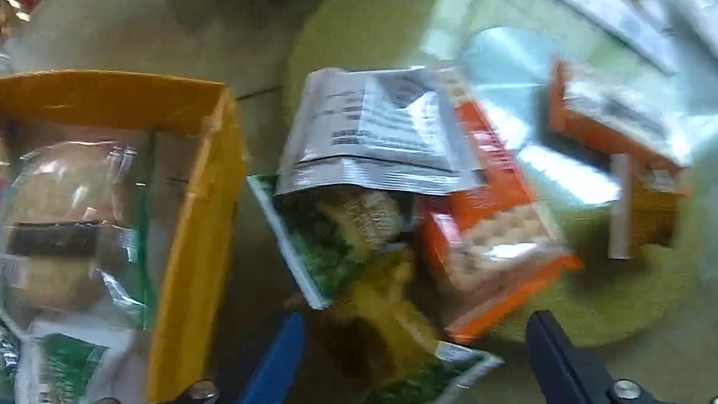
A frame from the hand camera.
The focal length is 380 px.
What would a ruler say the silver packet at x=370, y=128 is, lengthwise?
7.0 cm.
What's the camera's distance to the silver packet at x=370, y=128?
13.0 cm.
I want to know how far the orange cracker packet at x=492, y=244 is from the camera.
14.5 cm.
